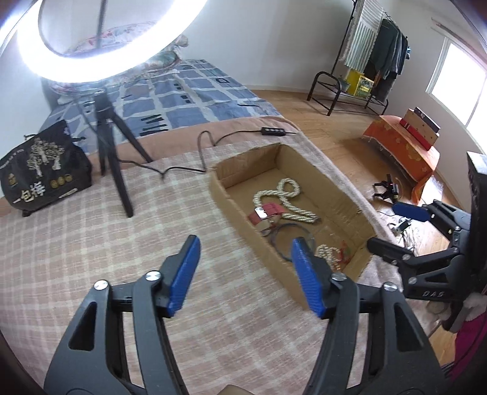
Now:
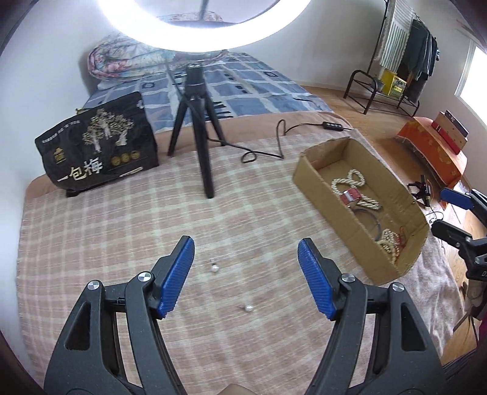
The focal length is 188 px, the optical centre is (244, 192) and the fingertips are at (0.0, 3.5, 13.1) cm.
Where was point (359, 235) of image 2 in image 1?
[272, 256]
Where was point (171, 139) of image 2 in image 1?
[100, 160]
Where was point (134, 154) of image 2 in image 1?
[68, 177]
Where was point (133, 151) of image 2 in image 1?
[66, 174]
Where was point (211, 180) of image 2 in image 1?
[129, 200]
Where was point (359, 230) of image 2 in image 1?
[270, 252]
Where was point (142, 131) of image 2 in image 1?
[70, 156]
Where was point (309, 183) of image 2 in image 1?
[220, 199]
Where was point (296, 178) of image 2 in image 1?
[212, 194]
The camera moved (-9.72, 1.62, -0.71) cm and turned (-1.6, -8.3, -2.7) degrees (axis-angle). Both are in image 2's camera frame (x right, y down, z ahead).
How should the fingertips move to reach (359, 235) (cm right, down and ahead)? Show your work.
Match in image 1: (272, 256)
Lens distortion: too large to triangulate
Depth: about 21.9 cm
Right of the camera: about 15.8 cm
Down from the camera: about 6.0 cm
From the fingertips = (right, down, depth) - fingertips = (15.8, 6.0, 21.9) - (0.0, 3.5, 13.1) = (15.8, 2.5, 8.8) cm
Would closing now pinch that exact spot? no
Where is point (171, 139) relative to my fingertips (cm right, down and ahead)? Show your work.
Match in image 1: (100, 160)
Lens distortion: too large to triangulate
Depth: about 31.9 cm
Right of the camera: about -13.6 cm
Down from the camera: about -9.6 cm
From the fingertips = (right, down, depth) - fingertips = (-13.6, -9.6, 31.9) - (0.0, 3.5, 13.1) = (-13.6, -13.1, 18.8) cm
Would closing now pinch that exact spot? no
